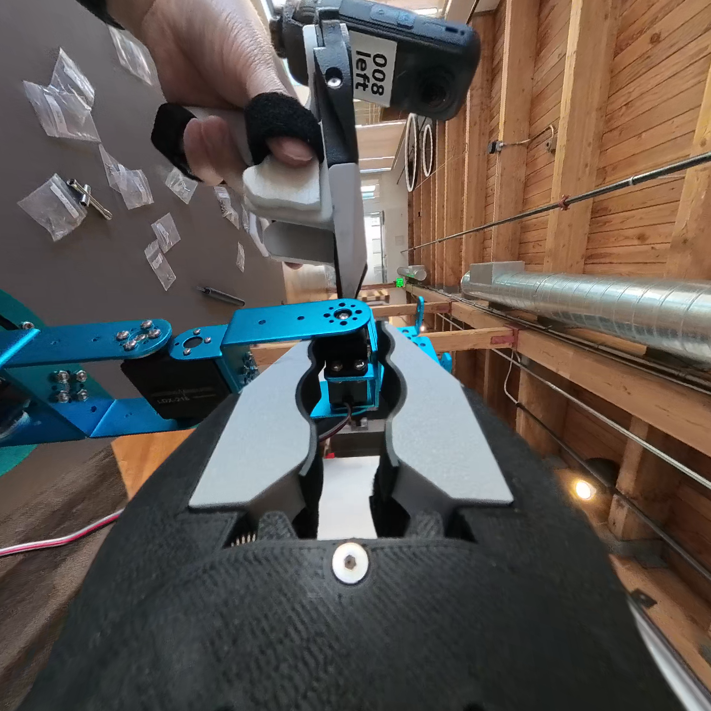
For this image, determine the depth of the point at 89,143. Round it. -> ~0.34m
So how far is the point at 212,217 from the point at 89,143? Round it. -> ~0.27m
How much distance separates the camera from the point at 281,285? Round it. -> ~1.11m
